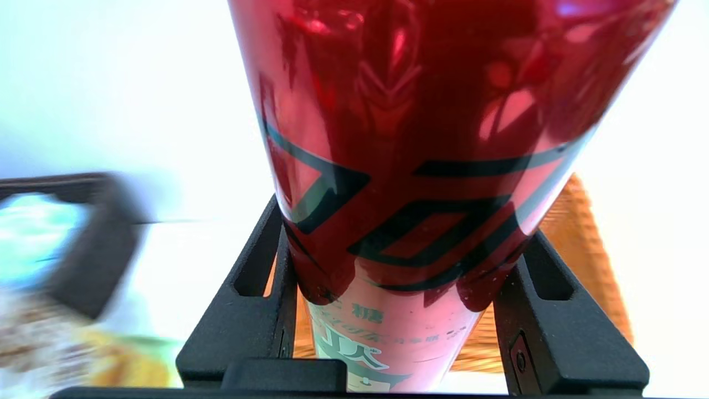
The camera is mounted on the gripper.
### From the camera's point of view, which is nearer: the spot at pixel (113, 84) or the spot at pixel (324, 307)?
spot at pixel (324, 307)

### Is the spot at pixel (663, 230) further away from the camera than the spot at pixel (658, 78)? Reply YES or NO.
YES

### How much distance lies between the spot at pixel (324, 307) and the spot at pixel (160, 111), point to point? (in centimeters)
35.2

